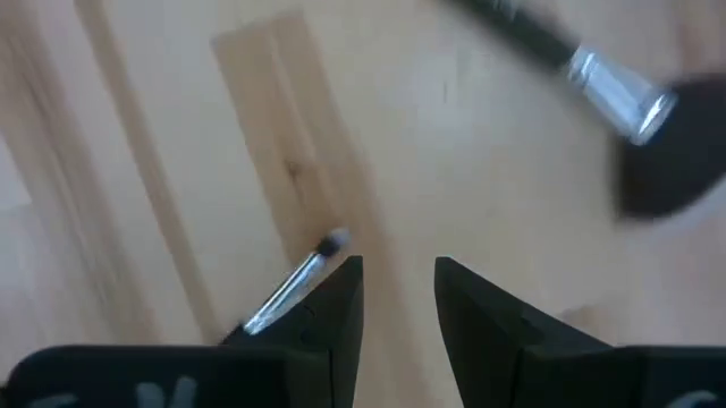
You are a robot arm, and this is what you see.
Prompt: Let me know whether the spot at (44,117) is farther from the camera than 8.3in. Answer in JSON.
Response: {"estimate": false}

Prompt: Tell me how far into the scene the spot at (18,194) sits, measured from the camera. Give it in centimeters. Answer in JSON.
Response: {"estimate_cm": 14.1}

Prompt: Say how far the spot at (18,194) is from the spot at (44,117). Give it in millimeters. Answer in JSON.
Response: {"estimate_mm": 32}

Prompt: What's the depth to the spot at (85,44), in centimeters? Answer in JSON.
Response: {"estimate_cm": 13.8}

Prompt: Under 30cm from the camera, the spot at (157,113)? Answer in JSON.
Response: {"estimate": true}

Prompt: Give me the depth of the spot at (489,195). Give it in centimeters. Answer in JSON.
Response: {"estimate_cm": 14.8}

